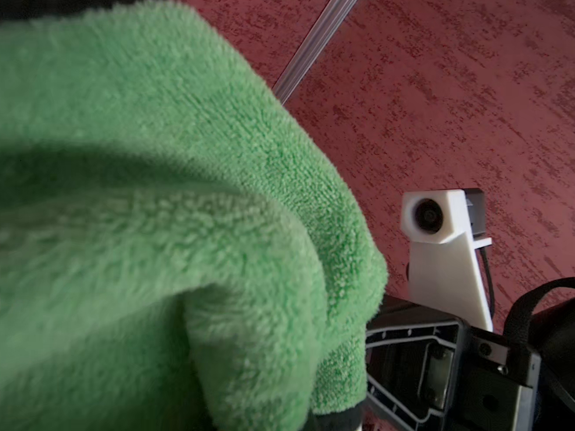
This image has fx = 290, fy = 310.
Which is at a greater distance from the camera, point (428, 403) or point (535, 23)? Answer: point (535, 23)
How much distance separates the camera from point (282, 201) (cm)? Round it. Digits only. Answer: 8
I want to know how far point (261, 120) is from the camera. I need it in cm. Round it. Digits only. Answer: 8
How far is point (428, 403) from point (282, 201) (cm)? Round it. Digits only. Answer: 15
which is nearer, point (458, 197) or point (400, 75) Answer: point (458, 197)
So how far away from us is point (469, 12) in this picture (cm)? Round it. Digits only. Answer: 54
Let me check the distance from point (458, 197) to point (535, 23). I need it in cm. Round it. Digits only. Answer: 52
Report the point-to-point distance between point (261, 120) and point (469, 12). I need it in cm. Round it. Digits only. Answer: 65
